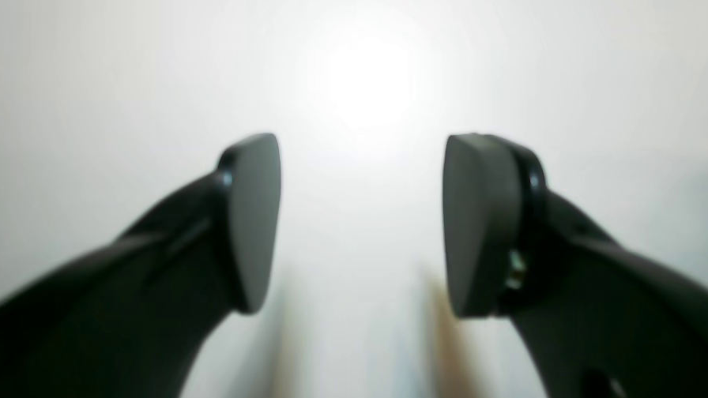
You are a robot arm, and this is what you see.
Question: Give the depth of the spot at pixel (58, 1) relative to the camera. Tell me briefly.
Answer: About 20.5 cm.

Question: i need the depth for the spot at pixel (107, 122)
Answer in a sentence.
Answer: The depth is 19.1 cm.

Question: Depth of the spot at pixel (609, 83) from the viewer? Answer in a sentence.
Answer: The depth is 18.6 cm.

